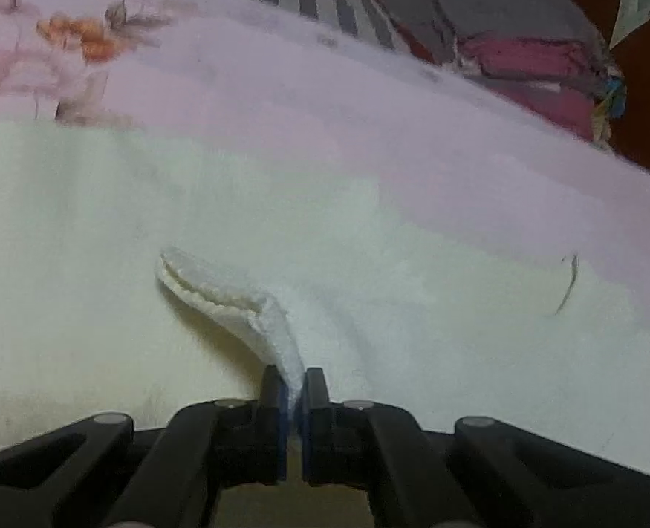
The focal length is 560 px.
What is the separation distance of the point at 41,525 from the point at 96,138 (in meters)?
0.187

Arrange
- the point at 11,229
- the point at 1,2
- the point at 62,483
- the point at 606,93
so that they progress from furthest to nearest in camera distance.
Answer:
1. the point at 606,93
2. the point at 1,2
3. the point at 11,229
4. the point at 62,483

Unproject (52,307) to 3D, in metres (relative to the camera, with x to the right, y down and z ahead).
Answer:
(-0.085, 0.014, 0.157)

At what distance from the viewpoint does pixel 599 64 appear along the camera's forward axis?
1202mm

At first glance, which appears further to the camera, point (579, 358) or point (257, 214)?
point (579, 358)

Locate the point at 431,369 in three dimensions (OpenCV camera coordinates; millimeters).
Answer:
(41, 41, 208)

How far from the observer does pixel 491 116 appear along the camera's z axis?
1.380ft

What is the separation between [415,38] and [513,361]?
1.219 meters

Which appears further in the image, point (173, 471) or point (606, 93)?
point (606, 93)

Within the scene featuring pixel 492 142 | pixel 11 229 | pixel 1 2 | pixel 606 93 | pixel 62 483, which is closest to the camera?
pixel 62 483

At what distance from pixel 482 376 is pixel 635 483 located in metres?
0.153

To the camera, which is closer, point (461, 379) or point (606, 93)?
point (461, 379)

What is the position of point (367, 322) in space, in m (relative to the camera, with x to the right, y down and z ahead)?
(0.016, 0.022, 0.208)

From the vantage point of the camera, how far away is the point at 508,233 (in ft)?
1.009

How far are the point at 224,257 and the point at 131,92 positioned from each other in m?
0.102

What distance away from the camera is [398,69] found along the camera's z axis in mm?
413

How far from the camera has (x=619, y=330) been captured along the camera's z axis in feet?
0.974

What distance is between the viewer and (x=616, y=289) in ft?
1.073

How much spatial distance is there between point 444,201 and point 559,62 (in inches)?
43.82

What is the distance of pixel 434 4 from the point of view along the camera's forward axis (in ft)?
4.439

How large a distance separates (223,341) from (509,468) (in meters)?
0.115

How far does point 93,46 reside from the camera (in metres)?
0.248

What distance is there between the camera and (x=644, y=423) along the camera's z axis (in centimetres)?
24.9
